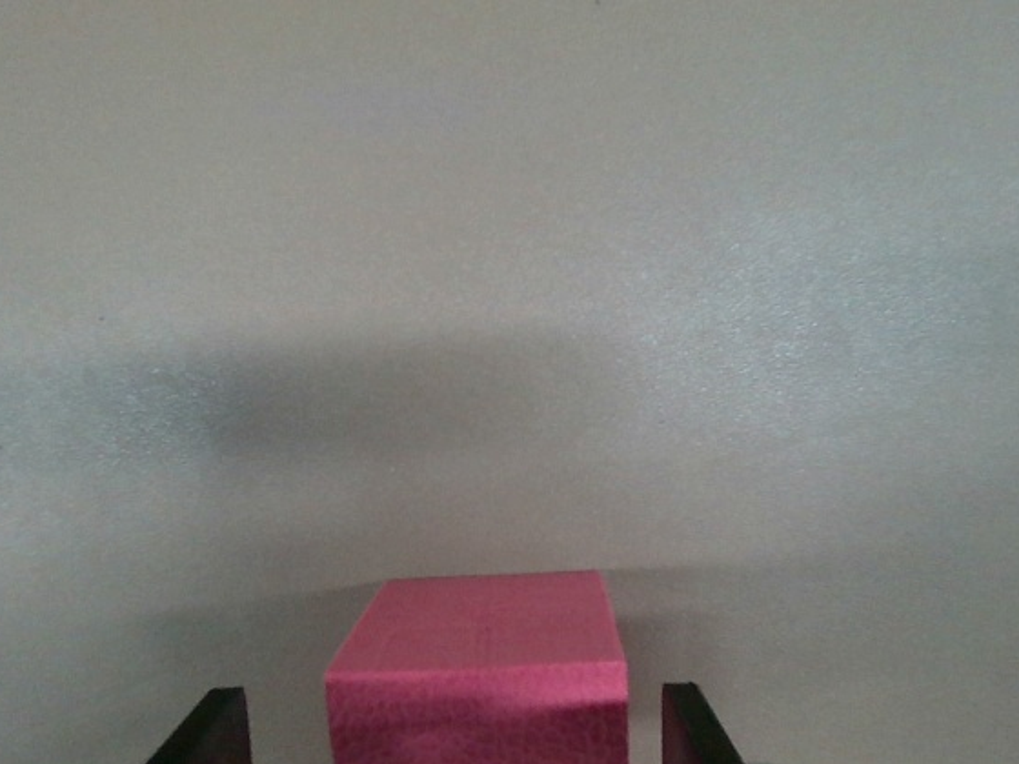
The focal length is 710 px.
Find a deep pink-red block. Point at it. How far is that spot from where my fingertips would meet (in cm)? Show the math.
Where the fingertips would meet: pixel (455, 695), depth ≈ 16.4 cm
Deep pink-red block: pixel (475, 690), depth ≈ 13.5 cm
Forward = object depth - fingertip depth = 13.5 - 16.4 = -2.9 cm
Right of the fingertips ≈ 0.6 cm
Down from the fingertips ≈ -1.1 cm
Distance = √(forward² + right² + down²) = √((-2.9)² + 0.6² + (-1.1)²) = 3.2 cm
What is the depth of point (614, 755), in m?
0.135
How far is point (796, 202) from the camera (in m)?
0.183
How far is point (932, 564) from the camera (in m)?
0.191
